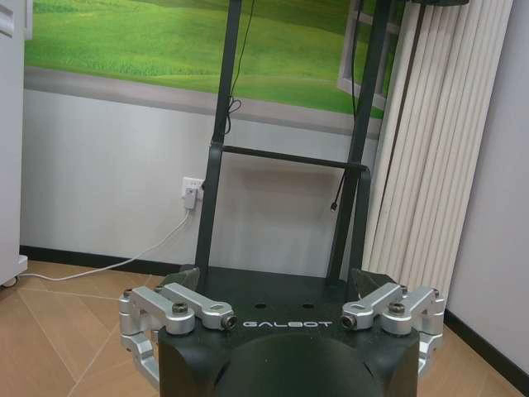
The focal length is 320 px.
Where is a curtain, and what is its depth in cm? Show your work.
Location: (430, 158)
Opposite edges: (386, 128), (478, 149)
Span in the image = √((478 − 386)² + (149 − 128)²) = 94 px
True span ≈ 35.5 cm
Depth = focal length × true span ÷ span in the image = 320 × 35.5 ÷ 94 = 120.9 cm
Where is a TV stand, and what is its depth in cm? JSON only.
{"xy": [285, 155], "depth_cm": 100.9}
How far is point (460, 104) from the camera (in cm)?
116.2
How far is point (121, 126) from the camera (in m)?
1.27
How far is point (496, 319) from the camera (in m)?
1.09
